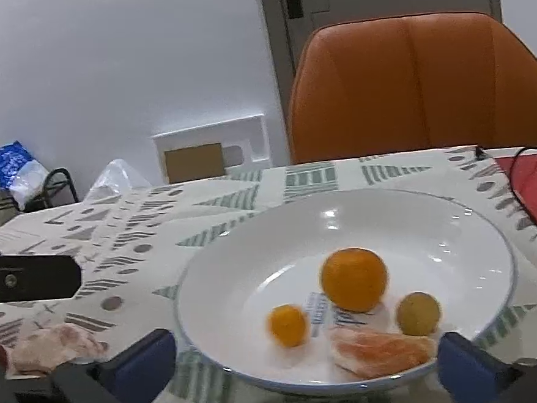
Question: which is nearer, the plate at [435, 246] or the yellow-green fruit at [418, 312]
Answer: The yellow-green fruit is closest.

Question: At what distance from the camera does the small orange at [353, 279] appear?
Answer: 10.6 inches, roughly.

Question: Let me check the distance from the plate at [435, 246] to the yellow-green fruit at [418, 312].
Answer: The distance is about 3.1 inches.

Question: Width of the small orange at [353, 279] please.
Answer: Maybe 1.6 inches.

